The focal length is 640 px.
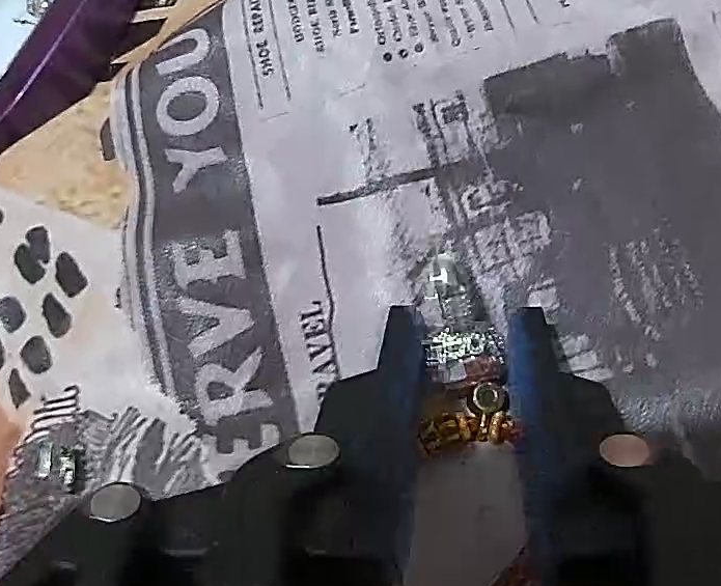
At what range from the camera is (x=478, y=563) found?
0.108 m

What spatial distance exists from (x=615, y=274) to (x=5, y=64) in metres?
0.213

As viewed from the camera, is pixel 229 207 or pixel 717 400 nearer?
pixel 717 400

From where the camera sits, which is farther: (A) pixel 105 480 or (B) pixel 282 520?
(A) pixel 105 480

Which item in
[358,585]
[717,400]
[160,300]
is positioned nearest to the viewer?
[358,585]

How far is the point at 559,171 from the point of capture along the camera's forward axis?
0.134 metres

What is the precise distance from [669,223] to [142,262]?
0.378 feet

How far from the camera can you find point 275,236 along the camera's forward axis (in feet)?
0.451

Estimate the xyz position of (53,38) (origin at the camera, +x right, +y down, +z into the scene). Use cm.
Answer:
(-10.9, -8.1, 19.0)

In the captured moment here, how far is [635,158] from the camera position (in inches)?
5.17

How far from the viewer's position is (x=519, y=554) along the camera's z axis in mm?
107

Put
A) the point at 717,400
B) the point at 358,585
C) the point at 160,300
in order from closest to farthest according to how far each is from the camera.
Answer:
the point at 358,585
the point at 717,400
the point at 160,300

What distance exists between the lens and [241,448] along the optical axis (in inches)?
4.82

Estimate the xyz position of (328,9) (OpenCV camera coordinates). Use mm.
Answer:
(-9, -69, 148)

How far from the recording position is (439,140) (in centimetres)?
14.2

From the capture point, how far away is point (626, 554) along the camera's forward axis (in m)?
0.069

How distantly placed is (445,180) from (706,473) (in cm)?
8.3

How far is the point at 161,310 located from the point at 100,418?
0.027 meters

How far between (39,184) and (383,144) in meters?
0.091

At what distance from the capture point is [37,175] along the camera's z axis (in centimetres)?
15.5

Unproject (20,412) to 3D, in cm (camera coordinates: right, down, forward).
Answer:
(-7.8, 3.0, 13.0)

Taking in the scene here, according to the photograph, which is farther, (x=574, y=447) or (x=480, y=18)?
(x=480, y=18)

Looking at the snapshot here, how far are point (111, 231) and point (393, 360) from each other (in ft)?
0.252
